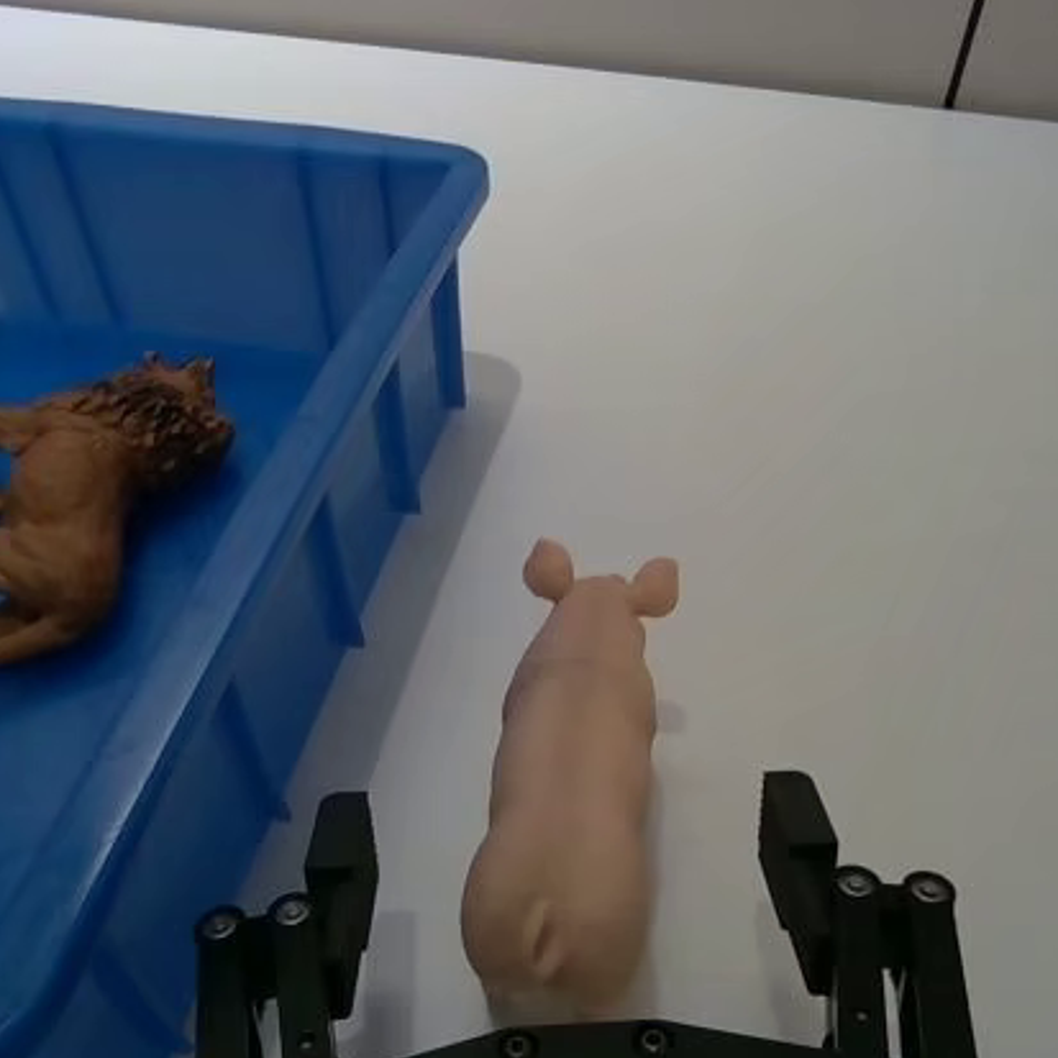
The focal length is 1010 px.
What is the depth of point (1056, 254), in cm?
37.1
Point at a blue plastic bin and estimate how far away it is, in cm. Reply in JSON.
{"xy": [162, 139], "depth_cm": 27.5}
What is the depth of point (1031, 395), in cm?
31.4
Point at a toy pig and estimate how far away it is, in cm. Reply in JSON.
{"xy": [569, 759], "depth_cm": 16.6}
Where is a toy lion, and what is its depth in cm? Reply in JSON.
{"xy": [57, 493], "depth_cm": 23.5}
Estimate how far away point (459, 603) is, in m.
0.25
